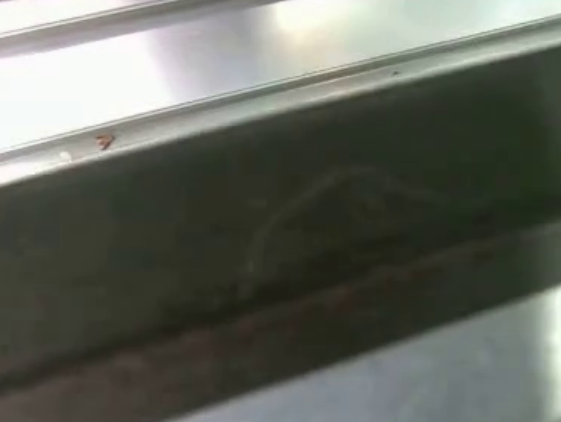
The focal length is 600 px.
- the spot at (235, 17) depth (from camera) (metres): 0.28
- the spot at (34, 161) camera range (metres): 0.25
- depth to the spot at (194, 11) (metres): 0.28
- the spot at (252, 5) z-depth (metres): 0.28
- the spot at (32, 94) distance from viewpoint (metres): 0.26
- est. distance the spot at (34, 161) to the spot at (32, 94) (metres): 0.03
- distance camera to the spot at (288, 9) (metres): 0.28
